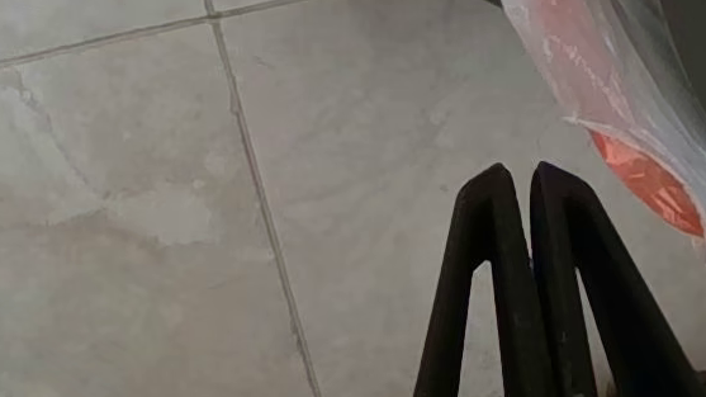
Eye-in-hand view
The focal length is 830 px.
please estimate depth for the point at <129, 315>
Round it.
Answer: roughly 42 cm
Compute the norm of the vector from the point at <455, 19> to the point at <297, 306>. Round it.
Answer: roughly 17 cm
How far from the camera would you say the point at <455, 19> is? Round it.
Answer: roughly 41 cm
how far away is the point at <320, 266> from the camera in this shot
Round it.
Answer: roughly 44 cm
Estimate how far from the lens the point at <297, 306> is. Round it.
Answer: roughly 44 cm
How far do you reckon the point at <129, 315> is from the point at <273, 10>? Round it.
Answer: roughly 17 cm
